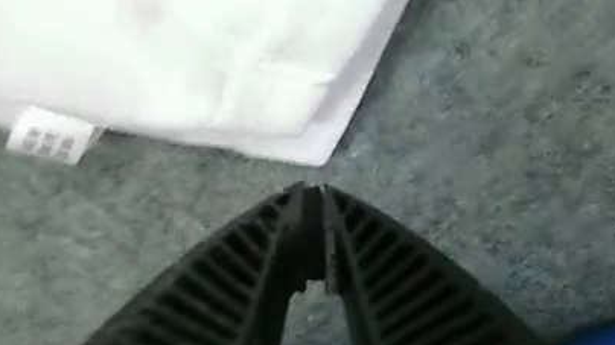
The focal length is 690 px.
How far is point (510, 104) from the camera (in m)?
0.164
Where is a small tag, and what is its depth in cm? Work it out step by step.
Location: (43, 134)
Edges: (12, 127), (87, 147)
Size in pixels = sqrt((87 - 12)^2 + (147 - 127)^2) = 78 px
True size ≈ 1.6 cm
Distance from the camera = focal length * true size / size in pixels = 690 * 1.6 / 78 = 14.2 cm
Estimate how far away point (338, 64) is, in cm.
14.8
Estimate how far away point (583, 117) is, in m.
0.166
